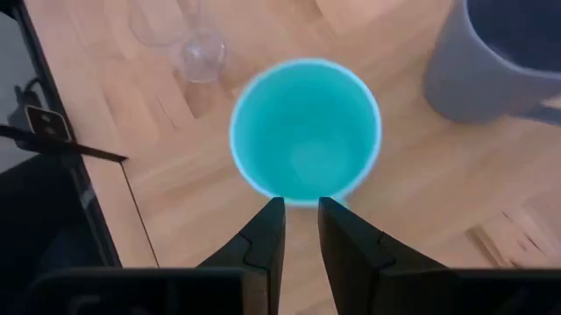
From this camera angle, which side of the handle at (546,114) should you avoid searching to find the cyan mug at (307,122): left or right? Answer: right
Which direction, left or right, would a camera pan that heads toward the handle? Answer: right
